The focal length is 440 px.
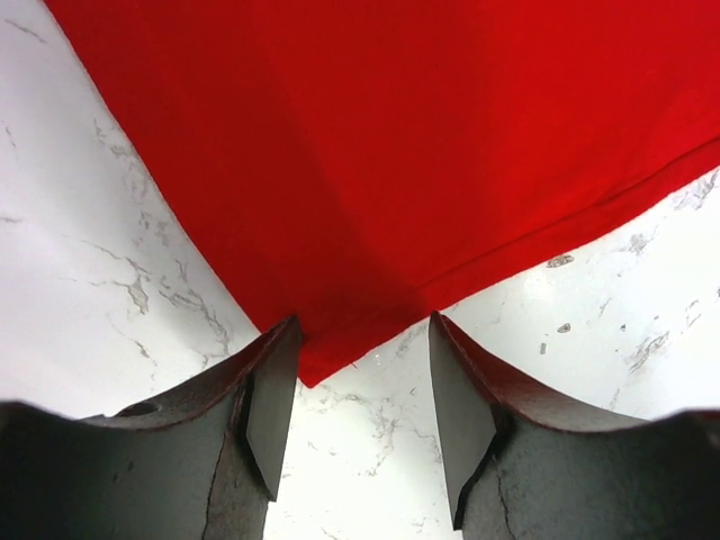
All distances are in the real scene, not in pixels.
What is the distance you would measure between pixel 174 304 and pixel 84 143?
2.10 inches

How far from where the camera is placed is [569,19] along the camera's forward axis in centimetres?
12.0

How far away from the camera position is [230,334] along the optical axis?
0.151 meters

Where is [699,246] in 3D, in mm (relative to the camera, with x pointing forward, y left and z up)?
(168, -128, 10)

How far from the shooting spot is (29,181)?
0.384 feet

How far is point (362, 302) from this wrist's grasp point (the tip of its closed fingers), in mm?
9

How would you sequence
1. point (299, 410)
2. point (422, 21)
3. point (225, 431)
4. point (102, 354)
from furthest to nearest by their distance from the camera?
point (299, 410)
point (102, 354)
point (422, 21)
point (225, 431)

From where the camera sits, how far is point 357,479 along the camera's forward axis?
201mm

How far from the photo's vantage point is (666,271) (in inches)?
6.73

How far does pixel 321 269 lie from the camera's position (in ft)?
0.474

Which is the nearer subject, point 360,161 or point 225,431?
point 225,431

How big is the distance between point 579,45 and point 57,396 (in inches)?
7.92

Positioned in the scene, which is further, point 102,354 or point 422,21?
point 102,354

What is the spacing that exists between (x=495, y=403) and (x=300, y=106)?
0.294 feet

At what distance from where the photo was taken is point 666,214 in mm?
158

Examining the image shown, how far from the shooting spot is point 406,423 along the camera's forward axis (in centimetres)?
18.8

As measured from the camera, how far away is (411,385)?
0.177 m

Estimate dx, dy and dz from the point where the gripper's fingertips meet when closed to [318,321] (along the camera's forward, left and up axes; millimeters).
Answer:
(5, 15, 1)

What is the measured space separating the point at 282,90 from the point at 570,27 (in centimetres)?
8.2

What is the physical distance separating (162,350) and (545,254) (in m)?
0.137

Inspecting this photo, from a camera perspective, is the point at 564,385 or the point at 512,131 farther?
the point at 564,385

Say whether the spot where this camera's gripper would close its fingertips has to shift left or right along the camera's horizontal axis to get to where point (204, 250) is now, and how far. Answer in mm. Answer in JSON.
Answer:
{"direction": "left", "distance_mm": 48}

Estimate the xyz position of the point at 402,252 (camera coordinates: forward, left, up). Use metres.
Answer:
(0.147, -0.012, 0.006)

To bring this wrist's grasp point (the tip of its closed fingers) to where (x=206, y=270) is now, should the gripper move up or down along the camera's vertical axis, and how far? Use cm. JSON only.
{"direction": "up", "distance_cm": 1.9}

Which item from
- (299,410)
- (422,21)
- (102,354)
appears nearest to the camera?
(422,21)

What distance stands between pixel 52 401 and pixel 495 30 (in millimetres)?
185

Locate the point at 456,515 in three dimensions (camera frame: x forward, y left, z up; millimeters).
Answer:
(103, -21, -57)
